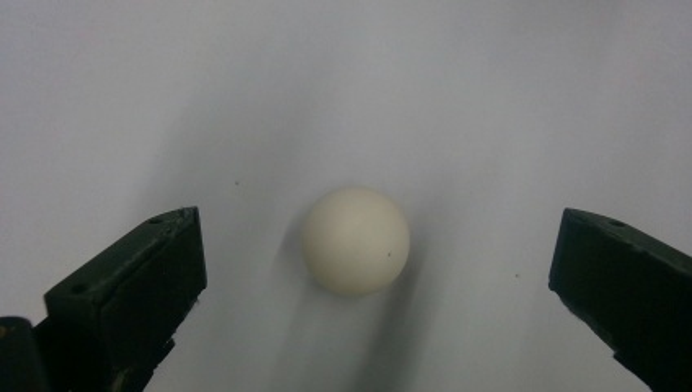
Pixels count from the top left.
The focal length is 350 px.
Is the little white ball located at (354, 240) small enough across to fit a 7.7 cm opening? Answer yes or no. yes
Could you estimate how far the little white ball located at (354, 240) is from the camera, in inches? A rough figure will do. The little white ball located at (354, 240) sits about 4 in away.
